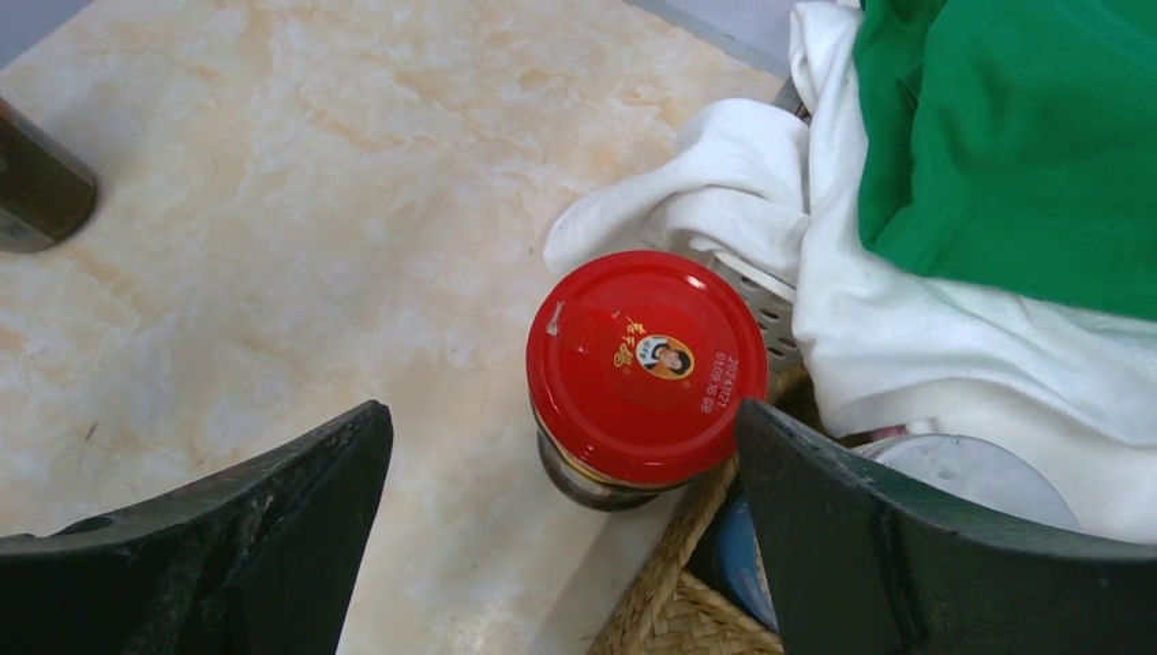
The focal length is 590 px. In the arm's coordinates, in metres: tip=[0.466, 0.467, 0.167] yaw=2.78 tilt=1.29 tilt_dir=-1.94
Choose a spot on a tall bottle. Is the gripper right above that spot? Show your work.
Tall bottle: pixel (45, 178)
Going straight down, the gripper lands at: (563, 412)
Offset right in the image ~ -0.252 m
Offset up in the image ~ 0.143 m
Image right, in the arm's axes = (cos(yaw), sin(yaw)) = (cos(2.78), sin(2.78)) = (-0.935, 0.354)
Image up, in the arm's axes = (-sin(yaw), cos(yaw)) = (-0.354, -0.935)
Move = offset right * image right + offset up * image up = -0.252 * (-0.935, 0.354) + 0.143 * (-0.354, -0.935) = (0.185, -0.223) m
Target = tip + move = (0.466, 0.467) + (0.185, -0.223) = (0.651, 0.244) m
Distance to move = sqrt(0.185**2 + (-0.223)**2) = 0.290 m
Lined up (within 0.02 m)? 0.290 >= 0.02, so no
